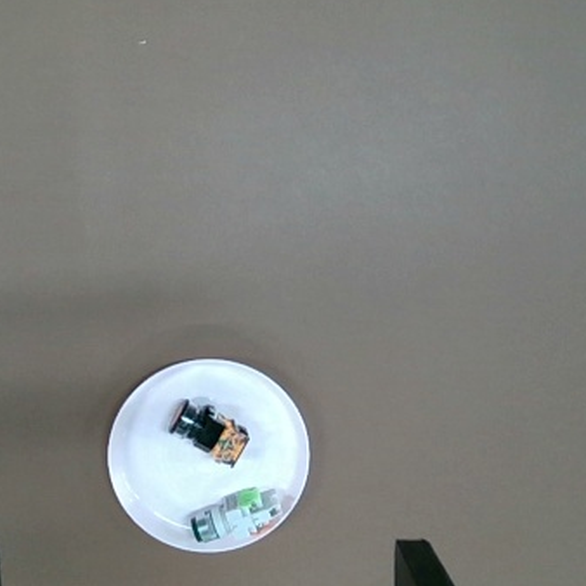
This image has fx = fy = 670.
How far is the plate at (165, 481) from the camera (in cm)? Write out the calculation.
Real size: about 18.5 cm
Edges: (108, 455), (307, 455)
Apparent size = 307 - 108 = 199 px
Distance from the camera = focal length * real size / apparent size = 670 * 18.5 / 199 = 62.3 cm
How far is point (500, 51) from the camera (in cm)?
59.4
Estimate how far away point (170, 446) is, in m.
0.626
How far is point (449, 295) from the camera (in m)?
0.622
